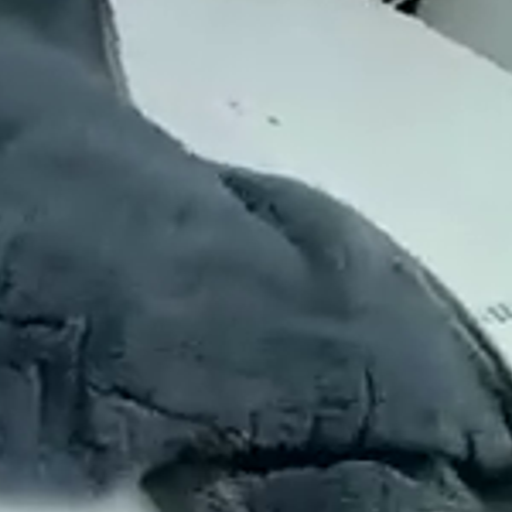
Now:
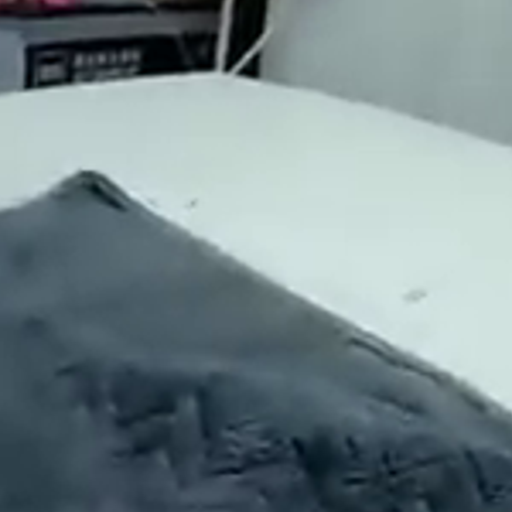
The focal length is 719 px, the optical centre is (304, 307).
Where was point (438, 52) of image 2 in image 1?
out of view
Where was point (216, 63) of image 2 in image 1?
out of view
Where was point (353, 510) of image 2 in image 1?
moved
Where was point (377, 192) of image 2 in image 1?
[495, 171]
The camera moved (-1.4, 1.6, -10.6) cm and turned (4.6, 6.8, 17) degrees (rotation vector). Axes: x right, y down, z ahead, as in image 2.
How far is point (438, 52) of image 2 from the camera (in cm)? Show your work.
In image 1: out of view, so can't triangulate
Depth by eye ~ 256.9 cm
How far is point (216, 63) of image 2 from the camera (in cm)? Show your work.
In image 1: out of view, so can't triangulate
Depth by eye ~ 270.3 cm
